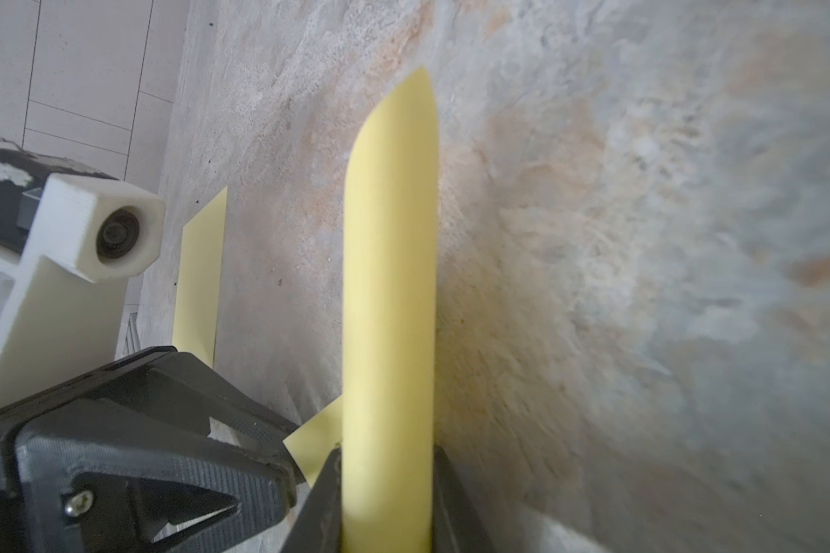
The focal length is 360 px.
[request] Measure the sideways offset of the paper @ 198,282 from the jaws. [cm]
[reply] Around 15.9 cm to the left.
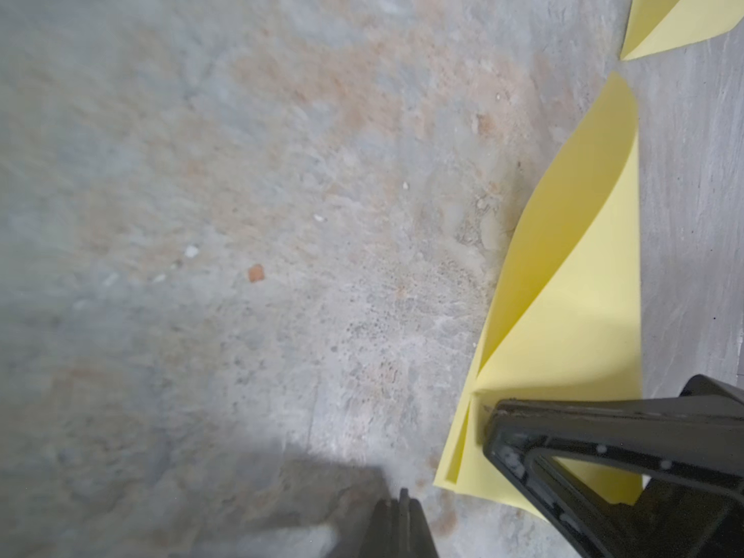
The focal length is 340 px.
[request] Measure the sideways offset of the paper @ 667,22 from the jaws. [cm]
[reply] Around 13.1 cm to the right.
